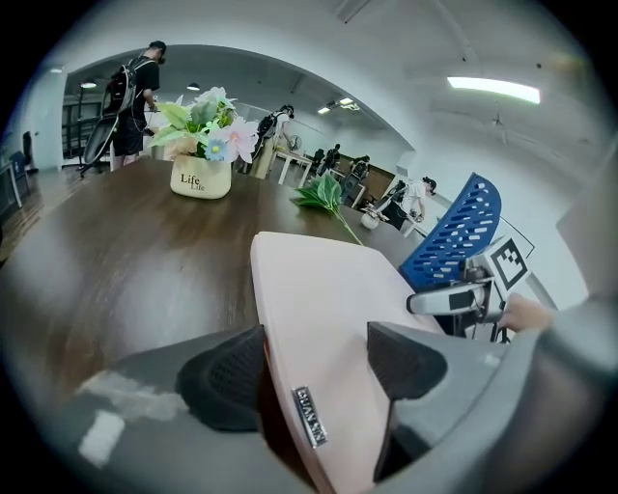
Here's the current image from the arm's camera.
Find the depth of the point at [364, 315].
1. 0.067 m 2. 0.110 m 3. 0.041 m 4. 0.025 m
2. 0.110 m

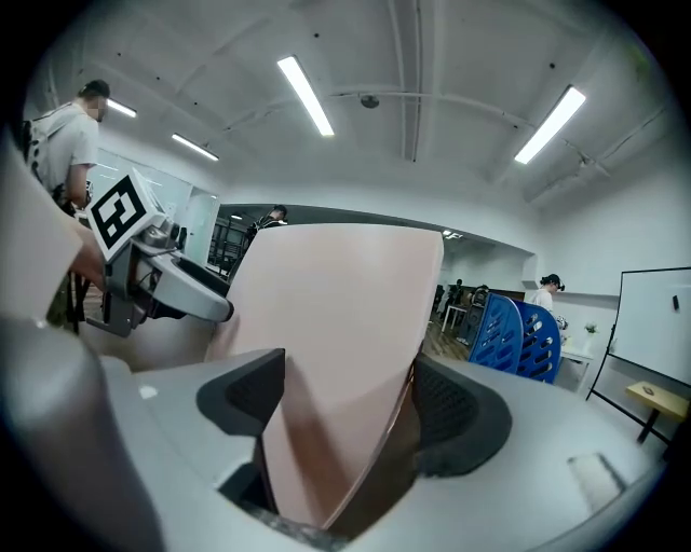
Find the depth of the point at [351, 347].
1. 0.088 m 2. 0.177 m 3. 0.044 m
1. 0.088 m

